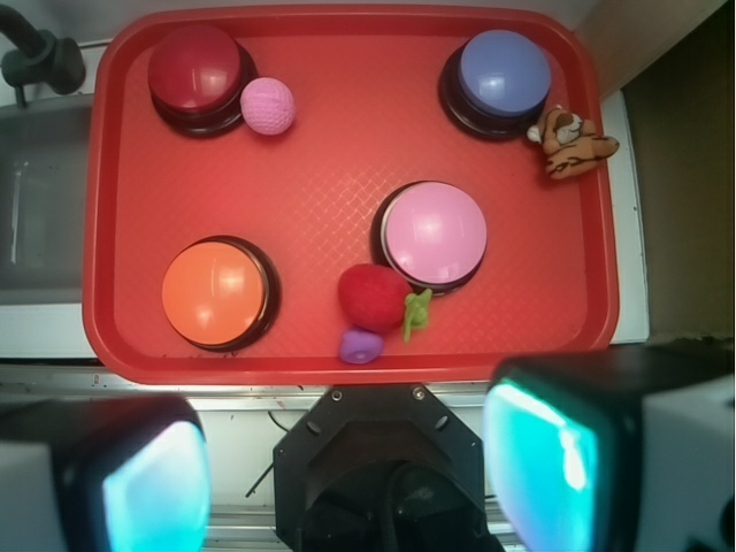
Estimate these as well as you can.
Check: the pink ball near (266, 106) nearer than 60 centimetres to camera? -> Yes
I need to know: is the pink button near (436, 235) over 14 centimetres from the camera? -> Yes
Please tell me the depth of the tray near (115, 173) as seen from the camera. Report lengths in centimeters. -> 29.0 centimetres
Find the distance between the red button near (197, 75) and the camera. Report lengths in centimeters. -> 26.6 centimetres
